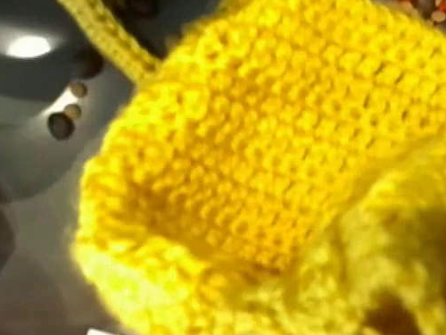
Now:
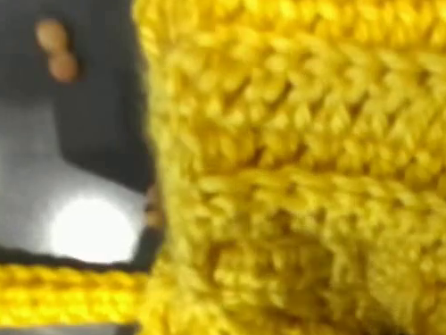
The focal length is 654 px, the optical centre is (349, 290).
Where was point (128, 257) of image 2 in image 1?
out of view
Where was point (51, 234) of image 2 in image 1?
out of view
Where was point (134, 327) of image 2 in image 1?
out of view
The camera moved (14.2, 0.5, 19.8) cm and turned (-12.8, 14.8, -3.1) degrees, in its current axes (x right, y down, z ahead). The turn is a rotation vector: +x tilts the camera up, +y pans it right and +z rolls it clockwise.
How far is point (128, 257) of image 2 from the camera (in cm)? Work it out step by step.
Match in image 1: out of view, so can't triangulate
Estimated depth ≈ 16.0 cm
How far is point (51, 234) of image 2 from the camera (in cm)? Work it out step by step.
Match in image 1: out of view, so can't triangulate
Estimated depth ≈ 15.1 cm
